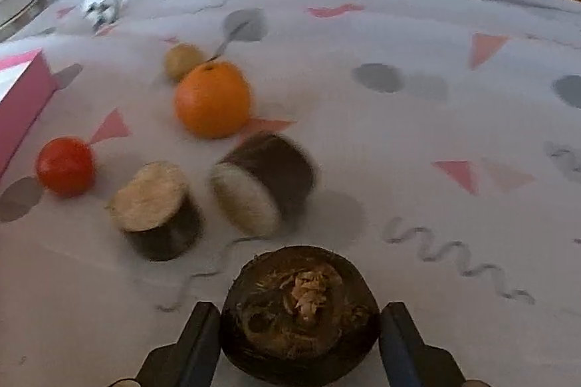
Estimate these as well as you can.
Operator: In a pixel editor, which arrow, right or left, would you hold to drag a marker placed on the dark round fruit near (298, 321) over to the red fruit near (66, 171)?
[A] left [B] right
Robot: [A] left
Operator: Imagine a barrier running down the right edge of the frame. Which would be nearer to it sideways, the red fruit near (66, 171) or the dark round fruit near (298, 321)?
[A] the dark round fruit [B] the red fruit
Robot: [A] the dark round fruit
